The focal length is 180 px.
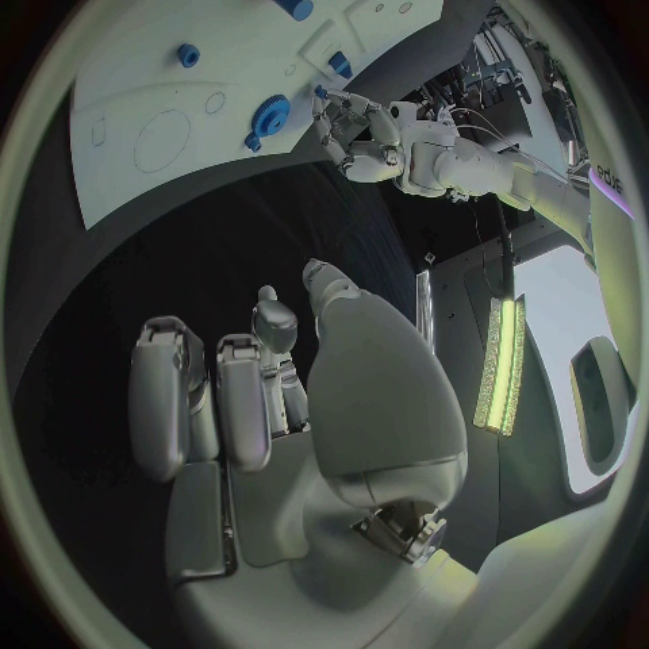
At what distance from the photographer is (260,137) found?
209 millimetres

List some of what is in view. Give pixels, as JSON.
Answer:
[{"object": "gear", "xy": [271, 114]}]

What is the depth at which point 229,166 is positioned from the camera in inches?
9.54

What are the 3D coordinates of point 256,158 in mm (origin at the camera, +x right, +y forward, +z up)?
(-126, 293, 263)

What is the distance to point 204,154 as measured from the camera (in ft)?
0.560

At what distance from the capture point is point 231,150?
20.5cm

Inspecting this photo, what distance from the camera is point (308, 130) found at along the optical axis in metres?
0.329

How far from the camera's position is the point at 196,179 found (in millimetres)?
199

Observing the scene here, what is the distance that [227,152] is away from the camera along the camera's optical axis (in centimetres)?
20.2

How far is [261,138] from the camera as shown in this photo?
9.33 inches
